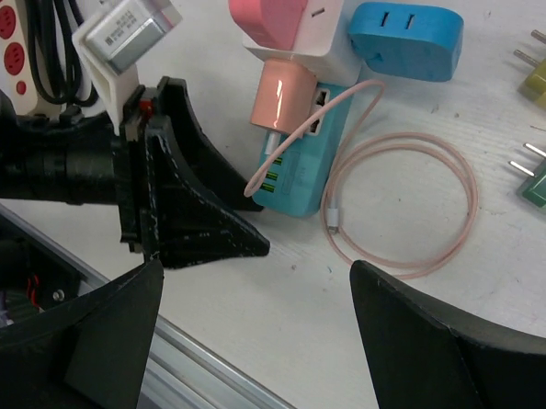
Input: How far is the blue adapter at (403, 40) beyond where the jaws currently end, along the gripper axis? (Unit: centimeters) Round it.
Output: 10 centimeters.
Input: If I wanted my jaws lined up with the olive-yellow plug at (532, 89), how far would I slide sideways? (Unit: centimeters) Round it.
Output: 16 centimeters right.
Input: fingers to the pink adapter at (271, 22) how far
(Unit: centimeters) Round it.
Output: 12 centimeters.
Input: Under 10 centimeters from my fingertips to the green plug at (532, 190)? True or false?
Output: False.
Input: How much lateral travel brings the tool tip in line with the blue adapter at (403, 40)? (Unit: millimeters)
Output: 73 millimeters right.
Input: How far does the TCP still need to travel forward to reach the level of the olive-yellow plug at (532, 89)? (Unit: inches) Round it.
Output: 5 inches.
